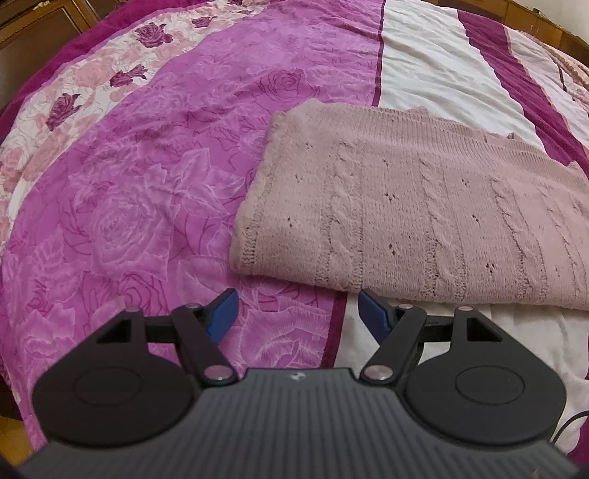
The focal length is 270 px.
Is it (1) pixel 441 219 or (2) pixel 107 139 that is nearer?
(1) pixel 441 219

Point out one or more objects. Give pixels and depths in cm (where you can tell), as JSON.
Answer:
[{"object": "black cable", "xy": [567, 422]}, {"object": "pale pink cable-knit sweater", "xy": [404, 206]}, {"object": "bedspread", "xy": [146, 184], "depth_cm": 24.3}]

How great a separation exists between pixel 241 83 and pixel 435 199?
0.303 meters

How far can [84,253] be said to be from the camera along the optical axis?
202mm

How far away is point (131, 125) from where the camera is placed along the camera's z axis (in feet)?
1.043

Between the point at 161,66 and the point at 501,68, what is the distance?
81.0cm

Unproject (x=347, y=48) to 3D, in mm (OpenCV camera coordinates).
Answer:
(100, -362, 466)

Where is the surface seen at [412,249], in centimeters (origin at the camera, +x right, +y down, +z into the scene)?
(8.1, 1.6, 18.4)

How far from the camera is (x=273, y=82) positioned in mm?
348

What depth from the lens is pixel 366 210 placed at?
8.04 inches

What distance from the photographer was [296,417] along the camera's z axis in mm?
46

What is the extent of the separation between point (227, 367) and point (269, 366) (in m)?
0.111

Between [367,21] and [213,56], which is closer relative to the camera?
[213,56]

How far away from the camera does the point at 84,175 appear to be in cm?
26.1

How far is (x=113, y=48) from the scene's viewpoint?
45.5cm

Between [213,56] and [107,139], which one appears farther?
[213,56]

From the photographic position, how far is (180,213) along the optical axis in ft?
0.698

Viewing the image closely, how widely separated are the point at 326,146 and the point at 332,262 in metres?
0.128
